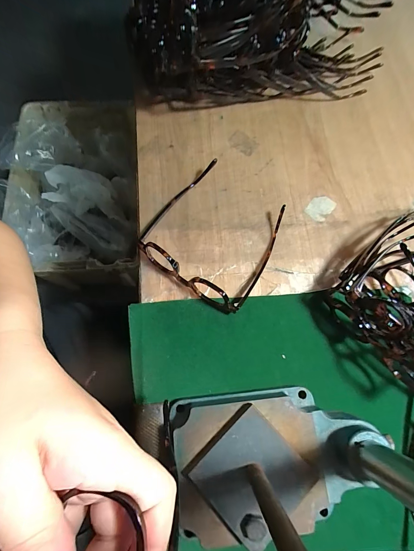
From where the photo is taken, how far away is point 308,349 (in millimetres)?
302

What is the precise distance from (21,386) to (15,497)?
39 millimetres

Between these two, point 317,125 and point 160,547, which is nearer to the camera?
point 160,547

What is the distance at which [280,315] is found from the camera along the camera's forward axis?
311 mm

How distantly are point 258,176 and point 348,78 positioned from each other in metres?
0.232

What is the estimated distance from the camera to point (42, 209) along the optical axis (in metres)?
0.907

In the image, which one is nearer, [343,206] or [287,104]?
[343,206]

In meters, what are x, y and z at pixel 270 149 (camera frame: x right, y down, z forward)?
(0.089, -0.177, 0.380)

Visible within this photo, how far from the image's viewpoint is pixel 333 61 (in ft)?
1.389

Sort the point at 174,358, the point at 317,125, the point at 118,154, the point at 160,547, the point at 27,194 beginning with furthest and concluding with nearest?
1. the point at 118,154
2. the point at 27,194
3. the point at 317,125
4. the point at 174,358
5. the point at 160,547

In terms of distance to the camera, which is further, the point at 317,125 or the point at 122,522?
the point at 317,125

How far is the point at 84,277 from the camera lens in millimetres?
1058

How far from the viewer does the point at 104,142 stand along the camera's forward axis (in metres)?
0.900

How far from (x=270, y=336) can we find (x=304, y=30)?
1.293 feet

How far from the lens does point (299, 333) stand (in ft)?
1.008

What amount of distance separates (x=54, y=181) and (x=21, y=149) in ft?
0.458

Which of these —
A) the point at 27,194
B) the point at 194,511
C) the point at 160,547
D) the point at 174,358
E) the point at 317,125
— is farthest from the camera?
the point at 27,194

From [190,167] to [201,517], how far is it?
0.375 metres

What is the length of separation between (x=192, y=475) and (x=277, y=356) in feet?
0.453

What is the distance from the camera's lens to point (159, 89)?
1.283 feet

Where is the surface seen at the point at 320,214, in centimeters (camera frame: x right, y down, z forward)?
(14.8, -8.0, 35.5)

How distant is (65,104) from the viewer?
85.7 centimetres

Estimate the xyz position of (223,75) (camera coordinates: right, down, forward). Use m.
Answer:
(0.022, -0.269, 0.364)
